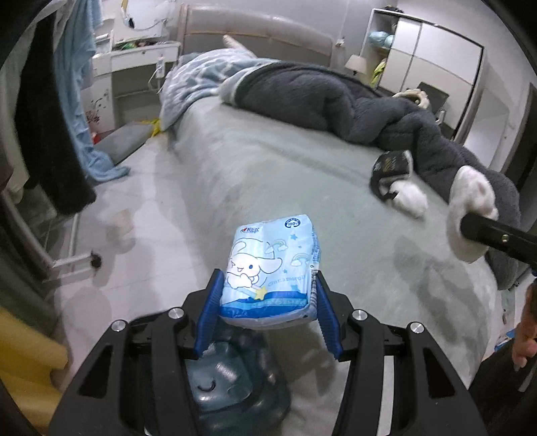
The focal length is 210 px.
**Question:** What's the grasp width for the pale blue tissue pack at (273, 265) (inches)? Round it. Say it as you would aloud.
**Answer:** Two inches

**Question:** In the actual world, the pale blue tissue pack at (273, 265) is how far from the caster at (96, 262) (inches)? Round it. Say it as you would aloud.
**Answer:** Twenty-eight inches

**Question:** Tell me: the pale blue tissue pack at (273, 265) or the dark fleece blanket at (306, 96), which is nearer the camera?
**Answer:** The pale blue tissue pack

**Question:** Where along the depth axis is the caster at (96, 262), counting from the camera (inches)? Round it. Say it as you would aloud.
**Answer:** Twenty inches

